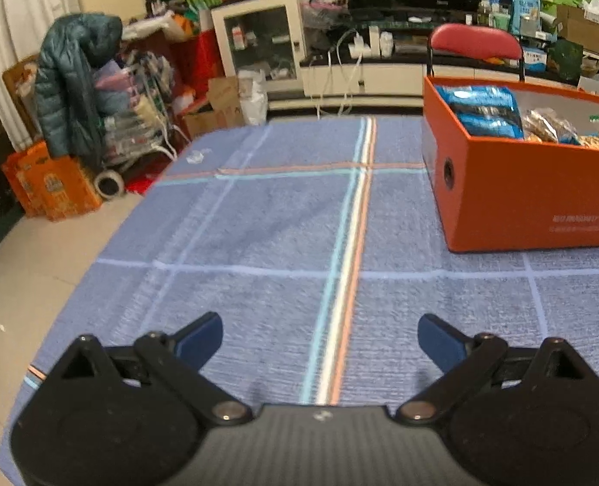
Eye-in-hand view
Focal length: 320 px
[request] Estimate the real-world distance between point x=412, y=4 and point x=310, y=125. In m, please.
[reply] About 1.407 m
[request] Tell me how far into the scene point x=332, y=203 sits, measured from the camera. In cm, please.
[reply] About 32.2 cm
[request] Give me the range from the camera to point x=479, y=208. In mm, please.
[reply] About 208 mm
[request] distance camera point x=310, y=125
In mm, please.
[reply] About 482 mm
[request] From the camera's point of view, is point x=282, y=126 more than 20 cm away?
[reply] Yes
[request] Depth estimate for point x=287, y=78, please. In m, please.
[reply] About 1.520 m
